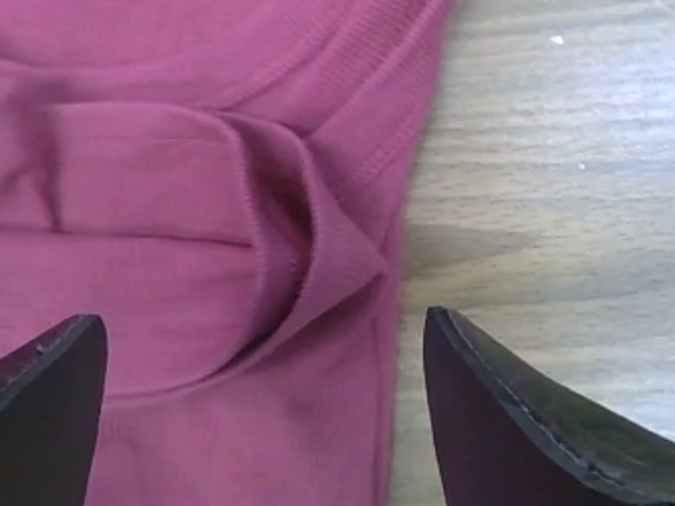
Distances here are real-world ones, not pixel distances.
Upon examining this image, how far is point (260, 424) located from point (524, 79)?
119 millimetres

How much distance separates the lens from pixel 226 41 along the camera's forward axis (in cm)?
22.4

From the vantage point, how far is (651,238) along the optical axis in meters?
0.216

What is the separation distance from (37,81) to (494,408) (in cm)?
18.0

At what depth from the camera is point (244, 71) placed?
22.5 cm

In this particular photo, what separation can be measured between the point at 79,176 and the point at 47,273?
0.029 metres

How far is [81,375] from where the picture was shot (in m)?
0.130

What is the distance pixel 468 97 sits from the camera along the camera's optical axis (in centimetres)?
21.8

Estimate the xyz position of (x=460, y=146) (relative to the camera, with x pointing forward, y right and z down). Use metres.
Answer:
(0.220, 0.033, -0.029)

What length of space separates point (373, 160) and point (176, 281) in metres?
0.063

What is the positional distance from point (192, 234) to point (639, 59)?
128mm

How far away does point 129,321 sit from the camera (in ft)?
0.720

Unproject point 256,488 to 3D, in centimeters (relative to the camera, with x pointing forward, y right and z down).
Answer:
(22.8, -2.3, 6.7)

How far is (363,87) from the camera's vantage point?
0.204 meters

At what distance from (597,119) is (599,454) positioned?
149 millimetres

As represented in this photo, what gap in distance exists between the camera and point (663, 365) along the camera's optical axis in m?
0.219

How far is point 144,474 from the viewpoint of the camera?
233 mm

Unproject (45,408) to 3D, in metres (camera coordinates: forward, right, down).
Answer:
(0.112, -0.042, 0.022)
